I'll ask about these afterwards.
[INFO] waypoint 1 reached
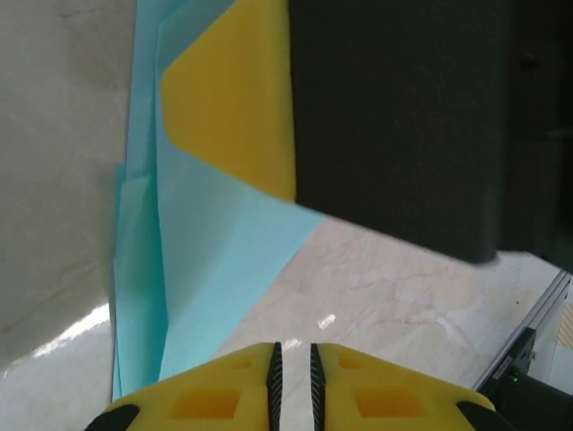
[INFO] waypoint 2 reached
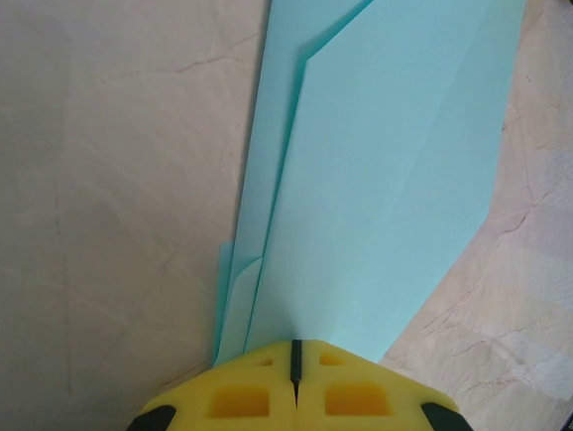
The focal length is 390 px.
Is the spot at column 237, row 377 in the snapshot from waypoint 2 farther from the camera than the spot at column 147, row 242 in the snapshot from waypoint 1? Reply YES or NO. NO
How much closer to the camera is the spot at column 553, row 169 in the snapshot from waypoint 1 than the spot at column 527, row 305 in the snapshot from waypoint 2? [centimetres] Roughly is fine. 14 cm
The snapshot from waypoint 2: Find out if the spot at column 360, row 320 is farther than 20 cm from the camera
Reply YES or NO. NO
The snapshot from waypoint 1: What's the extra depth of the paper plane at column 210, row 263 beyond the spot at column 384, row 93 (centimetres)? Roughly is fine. approximately 7 cm
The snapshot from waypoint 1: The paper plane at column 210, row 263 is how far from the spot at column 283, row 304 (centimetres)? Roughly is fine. approximately 4 cm
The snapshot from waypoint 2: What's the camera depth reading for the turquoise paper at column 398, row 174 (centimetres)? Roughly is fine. approximately 10 cm
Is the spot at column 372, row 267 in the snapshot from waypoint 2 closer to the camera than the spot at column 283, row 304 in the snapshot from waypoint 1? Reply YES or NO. YES
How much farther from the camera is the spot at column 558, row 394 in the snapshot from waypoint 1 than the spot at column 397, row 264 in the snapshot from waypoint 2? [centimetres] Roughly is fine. 27 cm
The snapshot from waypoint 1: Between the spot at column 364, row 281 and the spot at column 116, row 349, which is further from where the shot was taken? the spot at column 364, row 281
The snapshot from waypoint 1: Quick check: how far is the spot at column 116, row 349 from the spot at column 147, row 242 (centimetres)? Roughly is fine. approximately 3 cm
